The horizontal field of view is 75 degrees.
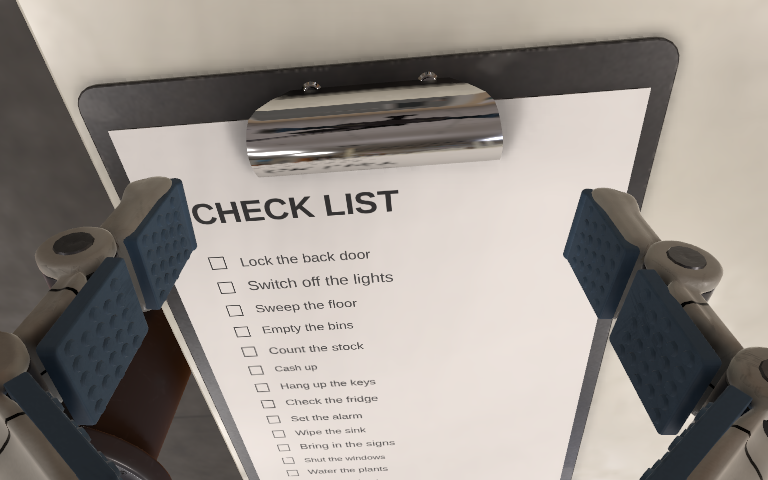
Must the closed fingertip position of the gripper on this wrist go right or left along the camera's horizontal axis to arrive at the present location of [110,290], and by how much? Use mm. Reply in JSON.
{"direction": "left", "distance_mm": 54}

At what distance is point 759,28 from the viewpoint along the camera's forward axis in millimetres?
178

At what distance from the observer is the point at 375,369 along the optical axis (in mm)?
281

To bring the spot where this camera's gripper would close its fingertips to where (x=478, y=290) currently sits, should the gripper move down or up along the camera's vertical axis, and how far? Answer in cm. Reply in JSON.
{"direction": "down", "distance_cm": 3.2}

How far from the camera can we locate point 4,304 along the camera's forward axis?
1517mm

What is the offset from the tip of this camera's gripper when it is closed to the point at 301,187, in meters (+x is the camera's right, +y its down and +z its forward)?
(-0.035, -0.016, 0.072)

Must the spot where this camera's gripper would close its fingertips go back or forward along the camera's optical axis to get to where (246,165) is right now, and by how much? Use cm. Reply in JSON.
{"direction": "forward", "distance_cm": 6.6}

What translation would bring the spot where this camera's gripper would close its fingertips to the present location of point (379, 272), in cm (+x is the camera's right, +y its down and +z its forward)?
(-0.2, 2.2, 9.9)

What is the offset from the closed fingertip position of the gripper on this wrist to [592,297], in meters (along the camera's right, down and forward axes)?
(0.054, 0.021, -0.013)

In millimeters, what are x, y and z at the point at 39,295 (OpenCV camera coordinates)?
(-1034, 167, 1495)

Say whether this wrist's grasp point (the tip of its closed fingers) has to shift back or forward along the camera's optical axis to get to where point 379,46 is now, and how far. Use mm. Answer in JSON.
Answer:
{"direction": "forward", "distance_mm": 42}

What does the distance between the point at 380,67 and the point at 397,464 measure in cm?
26.6

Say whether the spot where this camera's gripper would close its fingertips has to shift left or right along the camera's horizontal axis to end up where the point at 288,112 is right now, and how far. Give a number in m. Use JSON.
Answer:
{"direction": "left", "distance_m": 0.034}

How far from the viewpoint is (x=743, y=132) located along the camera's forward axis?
0.661 ft

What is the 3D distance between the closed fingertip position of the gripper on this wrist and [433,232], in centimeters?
8.9

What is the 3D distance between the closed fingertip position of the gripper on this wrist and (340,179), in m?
0.07

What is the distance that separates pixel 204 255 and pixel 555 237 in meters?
0.16

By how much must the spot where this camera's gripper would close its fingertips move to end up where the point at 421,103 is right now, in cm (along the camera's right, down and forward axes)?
(1.4, -4.2, 4.0)

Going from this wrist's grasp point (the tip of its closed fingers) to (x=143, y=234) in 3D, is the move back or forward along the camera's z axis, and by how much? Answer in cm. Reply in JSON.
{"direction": "back", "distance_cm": 2.7}

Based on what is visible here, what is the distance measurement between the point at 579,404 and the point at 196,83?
271mm
